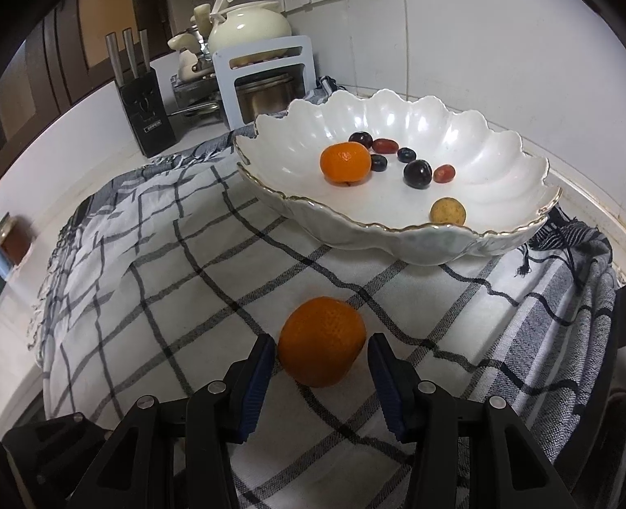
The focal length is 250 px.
**does the point at (484, 405) sit closer to the lens than the white bowl at (501, 162) does
[1] Yes
[2] No**
[1] Yes

**Okay, the point at (385, 70) versus the point at (468, 274): which one's closer to the camera?
[1] the point at (385, 70)
[2] the point at (468, 274)**
[2] the point at (468, 274)

**Depth to the checked cloth at (163, 272), please.
[1] 0.379 m
[2] 0.195 m**
[2] 0.195 m

**How far from the camera would you say the point at (433, 135) is?
[1] 0.261 m
[2] 0.155 m**
[1] 0.261 m

**Estimate the distance between the camera and the point at (437, 277).
[1] 0.158 m
[2] 0.464 m
[3] 0.270 m
[4] 0.092 m**
[1] 0.158 m

